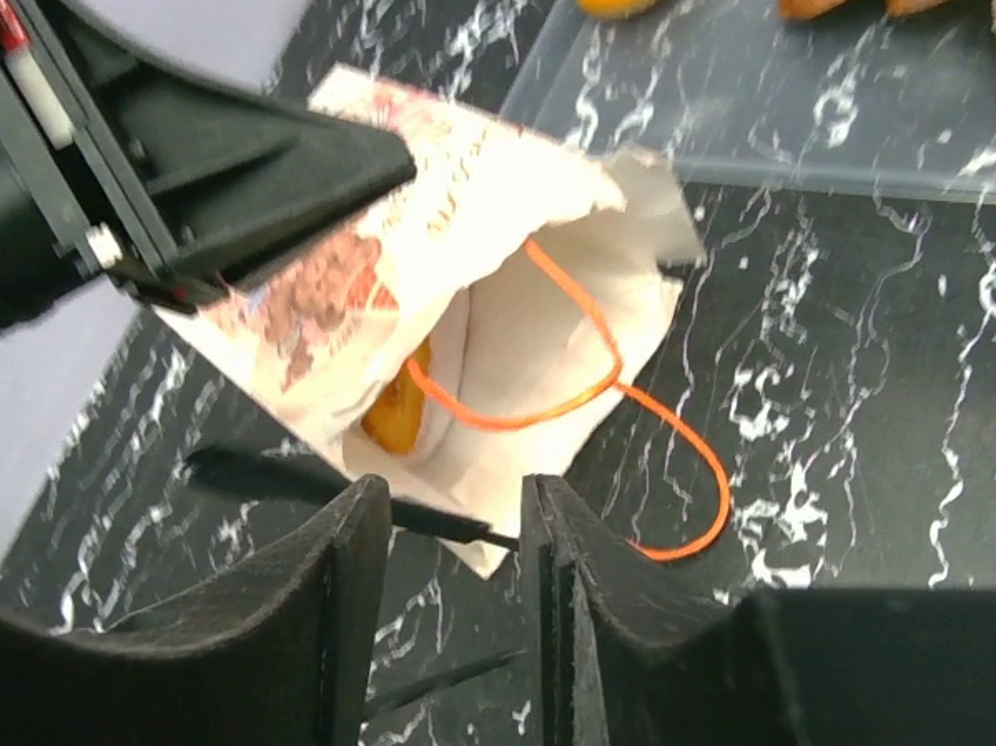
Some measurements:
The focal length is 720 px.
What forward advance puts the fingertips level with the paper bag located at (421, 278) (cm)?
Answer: around 20.2 cm
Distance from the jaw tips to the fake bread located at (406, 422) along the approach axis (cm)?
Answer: around 18.9 cm
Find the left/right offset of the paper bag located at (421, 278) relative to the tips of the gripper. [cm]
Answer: 2.4 cm left
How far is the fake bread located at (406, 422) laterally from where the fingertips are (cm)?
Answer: 4.1 cm left
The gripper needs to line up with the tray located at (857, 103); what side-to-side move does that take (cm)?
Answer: 23.3 cm right
